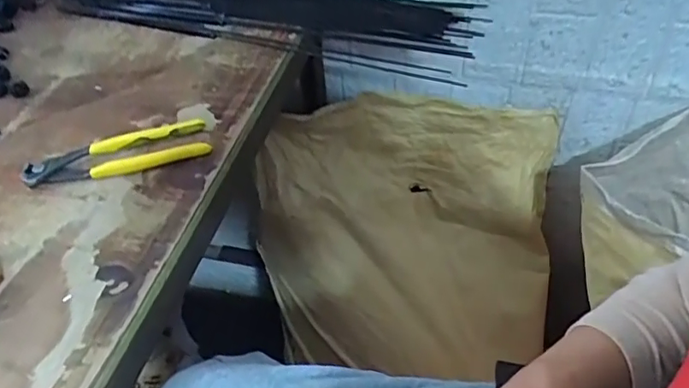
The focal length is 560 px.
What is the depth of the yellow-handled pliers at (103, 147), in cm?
52.2
